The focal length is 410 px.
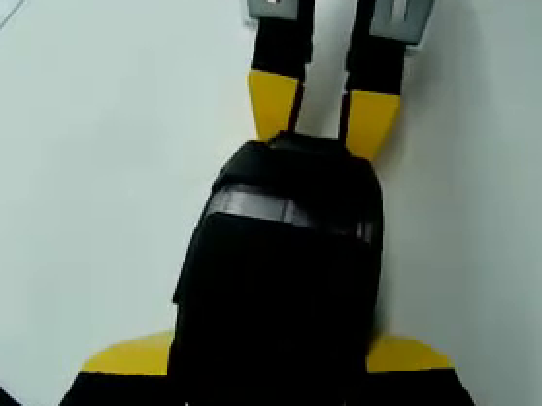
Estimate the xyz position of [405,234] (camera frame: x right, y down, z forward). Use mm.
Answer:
(58, 15, 175)

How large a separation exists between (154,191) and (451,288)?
14.0 cm

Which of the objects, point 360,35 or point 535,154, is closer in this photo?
point 360,35

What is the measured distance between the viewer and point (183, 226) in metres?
0.18

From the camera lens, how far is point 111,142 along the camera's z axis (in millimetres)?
201

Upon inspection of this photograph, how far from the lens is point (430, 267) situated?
167mm

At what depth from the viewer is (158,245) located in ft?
0.58

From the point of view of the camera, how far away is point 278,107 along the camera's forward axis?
16.4 centimetres

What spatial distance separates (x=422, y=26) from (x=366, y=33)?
0.081 ft

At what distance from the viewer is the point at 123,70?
22.4 cm

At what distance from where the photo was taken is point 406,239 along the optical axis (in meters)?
0.17

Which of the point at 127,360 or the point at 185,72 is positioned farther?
the point at 185,72

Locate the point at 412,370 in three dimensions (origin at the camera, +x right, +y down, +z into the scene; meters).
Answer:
(0.032, 0.040, 0.087)

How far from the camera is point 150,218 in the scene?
7.16 inches

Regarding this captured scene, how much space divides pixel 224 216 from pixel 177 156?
4.80 inches

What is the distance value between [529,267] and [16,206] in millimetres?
252

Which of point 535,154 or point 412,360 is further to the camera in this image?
point 535,154

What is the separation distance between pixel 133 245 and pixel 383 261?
0.356 ft

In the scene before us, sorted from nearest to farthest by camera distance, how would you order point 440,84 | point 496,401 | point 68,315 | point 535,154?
point 496,401, point 68,315, point 535,154, point 440,84

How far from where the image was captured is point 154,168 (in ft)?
0.64

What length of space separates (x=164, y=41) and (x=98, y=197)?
10.8 centimetres

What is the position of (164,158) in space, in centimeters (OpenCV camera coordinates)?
(-5.2, -2.1, 19.6)

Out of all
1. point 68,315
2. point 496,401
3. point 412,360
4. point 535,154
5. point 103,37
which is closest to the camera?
point 412,360
